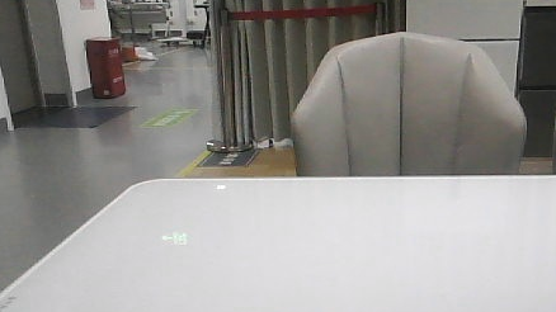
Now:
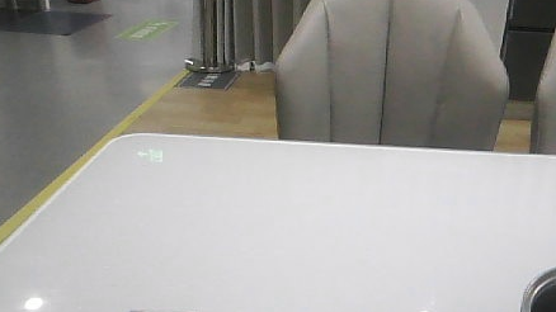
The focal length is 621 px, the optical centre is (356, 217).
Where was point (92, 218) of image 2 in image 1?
[111, 251]
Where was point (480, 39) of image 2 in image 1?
[493, 80]
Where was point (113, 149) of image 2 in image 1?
[134, 192]
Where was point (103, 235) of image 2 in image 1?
[123, 264]
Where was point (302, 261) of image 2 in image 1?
[327, 277]
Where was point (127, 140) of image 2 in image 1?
[148, 185]
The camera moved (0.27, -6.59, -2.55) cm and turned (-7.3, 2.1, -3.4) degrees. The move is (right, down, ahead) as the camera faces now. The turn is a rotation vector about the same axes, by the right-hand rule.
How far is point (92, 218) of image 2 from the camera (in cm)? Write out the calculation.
In image 1: (111, 251)
Lens distortion: small
Without the rotation = (111, 251) rotated by (7.3, -2.1, 3.4) degrees = (84, 156)
Parallax in y = 156 − 218 = -62 px
Pixels from centre = 156 − 217 = -61 px
Depth = (focal length × move down − pixels from centre × move ahead) ÷ parallax = (621 × (-6.59) − (-61) × (-2.55)) ÷ (-62) = (-4092.39 − 155.55) ÷ (-62) = -4247.94 ÷ (-62) = 68.5 cm
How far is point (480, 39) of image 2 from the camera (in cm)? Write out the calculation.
In image 1: (493, 80)
Lens distortion: small
Without the rotation = (493, 80) rotated by (7.3, -2.1, 3.4) degrees = (484, 4)
Parallax in y = 4 − 39 = -35 px
Pixels from centre = 4 − 217 = -213 px
Depth = (focal length × move down − pixels from centre × move ahead) ÷ parallax = (621 × (-6.59) − (-213) × (-2.55)) ÷ (-35) = (-4092.39 − 543.15) ÷ (-35) = -4635.54 ÷ (-35) = 132.4 cm
